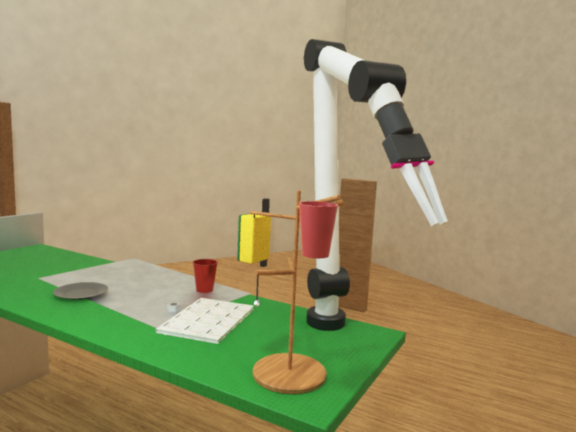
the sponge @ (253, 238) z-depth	1.0 metres
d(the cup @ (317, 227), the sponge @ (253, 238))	0.2 metres
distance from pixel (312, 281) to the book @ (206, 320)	0.3 metres
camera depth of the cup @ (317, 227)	0.8 metres
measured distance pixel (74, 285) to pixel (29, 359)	0.8 metres
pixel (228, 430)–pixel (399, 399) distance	0.8 metres
